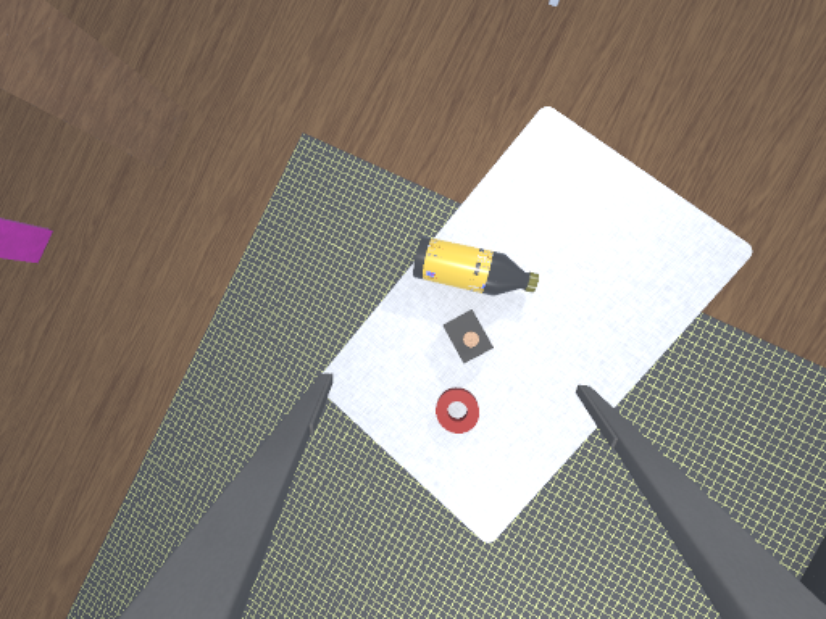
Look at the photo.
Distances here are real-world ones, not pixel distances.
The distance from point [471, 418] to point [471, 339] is 13.1 cm.
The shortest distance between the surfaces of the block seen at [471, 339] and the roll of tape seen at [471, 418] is 4.5 cm.
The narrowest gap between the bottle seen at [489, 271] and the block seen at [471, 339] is 2.7 cm.
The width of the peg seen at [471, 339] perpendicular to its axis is 2.3 cm.
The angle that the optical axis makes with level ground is 82 degrees.
